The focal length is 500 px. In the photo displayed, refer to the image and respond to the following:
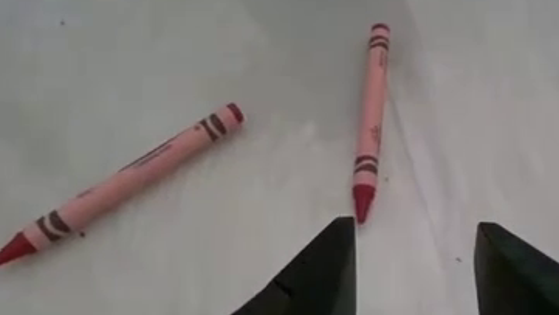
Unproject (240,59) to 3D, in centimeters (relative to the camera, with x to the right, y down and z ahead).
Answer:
(-1.5, -4.2, 22.0)

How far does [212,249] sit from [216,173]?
1.16 inches

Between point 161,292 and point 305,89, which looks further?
point 305,89

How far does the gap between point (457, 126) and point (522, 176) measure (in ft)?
0.11

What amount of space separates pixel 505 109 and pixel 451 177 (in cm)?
4.3

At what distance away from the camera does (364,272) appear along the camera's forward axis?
16.7cm

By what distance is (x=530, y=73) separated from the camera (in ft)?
0.68

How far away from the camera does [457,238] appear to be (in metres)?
0.17

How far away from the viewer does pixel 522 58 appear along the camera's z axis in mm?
212

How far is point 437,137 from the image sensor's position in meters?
0.19

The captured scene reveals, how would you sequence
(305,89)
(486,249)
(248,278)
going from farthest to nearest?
(305,89) → (248,278) → (486,249)

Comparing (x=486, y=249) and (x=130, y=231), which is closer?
(x=486, y=249)

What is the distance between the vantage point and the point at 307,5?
23.6 cm

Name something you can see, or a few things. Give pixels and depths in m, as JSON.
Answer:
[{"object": "red wax crayon", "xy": [372, 123], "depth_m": 0.191}]

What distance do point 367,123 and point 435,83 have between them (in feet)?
0.13

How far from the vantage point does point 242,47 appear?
0.22 meters

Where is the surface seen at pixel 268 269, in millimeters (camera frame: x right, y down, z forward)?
(-3, 37, 170)

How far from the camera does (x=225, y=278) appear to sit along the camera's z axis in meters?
0.17
